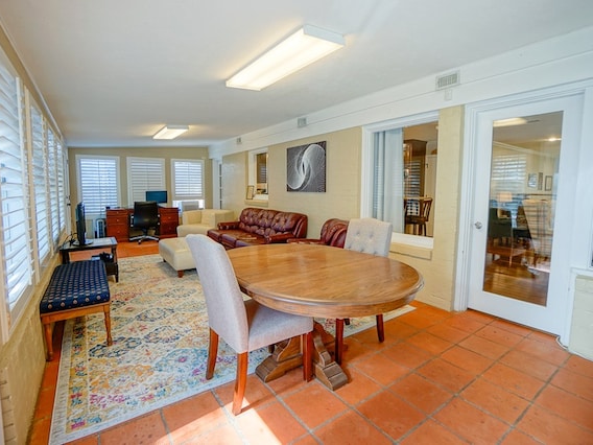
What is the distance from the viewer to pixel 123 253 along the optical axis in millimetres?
5887

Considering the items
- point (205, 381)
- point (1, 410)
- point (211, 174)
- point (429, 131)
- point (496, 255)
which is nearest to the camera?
point (1, 410)

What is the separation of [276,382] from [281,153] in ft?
13.6

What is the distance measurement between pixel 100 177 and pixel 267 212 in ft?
15.3

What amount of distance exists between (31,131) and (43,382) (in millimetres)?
1911

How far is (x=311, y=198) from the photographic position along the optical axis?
492 cm

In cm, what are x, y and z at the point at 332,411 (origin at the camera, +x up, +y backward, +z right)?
(-104, -177, 20)

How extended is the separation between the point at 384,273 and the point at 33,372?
2154 mm

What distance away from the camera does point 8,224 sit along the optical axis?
1839 millimetres

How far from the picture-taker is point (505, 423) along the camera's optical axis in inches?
66.9

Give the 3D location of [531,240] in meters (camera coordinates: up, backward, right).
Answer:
(-0.16, -2.83, 2.06)

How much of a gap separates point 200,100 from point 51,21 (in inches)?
76.9

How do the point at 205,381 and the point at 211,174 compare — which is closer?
the point at 205,381

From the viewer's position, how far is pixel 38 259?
2.38m

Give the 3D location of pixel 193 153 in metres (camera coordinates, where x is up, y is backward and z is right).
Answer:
(1.82, -8.39, -2.71)

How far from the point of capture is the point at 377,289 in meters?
1.69

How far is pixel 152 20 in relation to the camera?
80.2 inches

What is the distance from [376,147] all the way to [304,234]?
5.48ft

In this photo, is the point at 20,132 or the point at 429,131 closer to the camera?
the point at 20,132

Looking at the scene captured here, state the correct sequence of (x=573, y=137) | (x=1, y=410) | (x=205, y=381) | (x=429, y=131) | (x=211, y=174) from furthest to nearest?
(x=211, y=174) > (x=429, y=131) > (x=573, y=137) > (x=205, y=381) > (x=1, y=410)

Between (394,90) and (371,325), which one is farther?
(394,90)

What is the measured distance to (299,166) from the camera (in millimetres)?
5095

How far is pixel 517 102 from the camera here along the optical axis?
2.74m
